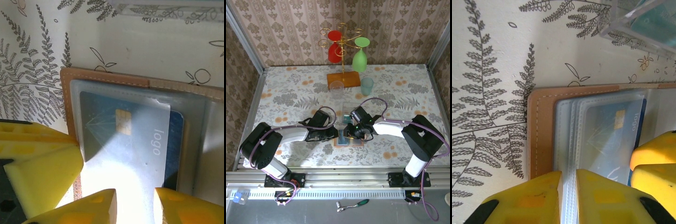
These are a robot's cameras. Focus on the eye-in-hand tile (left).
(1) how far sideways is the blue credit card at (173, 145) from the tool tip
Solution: right: 1.5 centimetres
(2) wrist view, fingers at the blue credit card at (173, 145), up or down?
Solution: up
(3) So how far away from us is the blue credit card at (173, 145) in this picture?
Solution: about 8.3 centimetres
